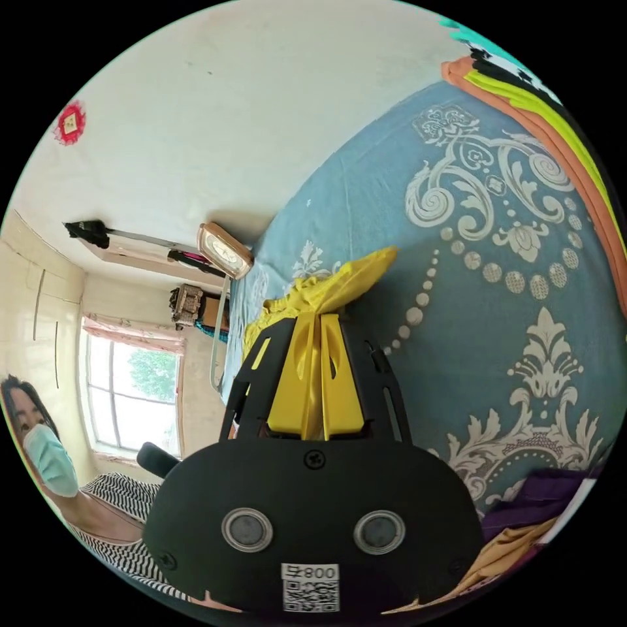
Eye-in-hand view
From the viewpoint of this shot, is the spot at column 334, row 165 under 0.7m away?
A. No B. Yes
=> B
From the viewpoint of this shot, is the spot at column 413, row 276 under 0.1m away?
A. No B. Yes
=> A
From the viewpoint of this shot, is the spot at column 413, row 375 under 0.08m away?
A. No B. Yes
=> A
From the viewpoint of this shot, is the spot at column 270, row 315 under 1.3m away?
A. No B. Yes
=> B
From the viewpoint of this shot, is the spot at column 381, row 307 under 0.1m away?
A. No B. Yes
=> A
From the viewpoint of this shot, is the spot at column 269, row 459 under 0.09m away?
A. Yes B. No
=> A
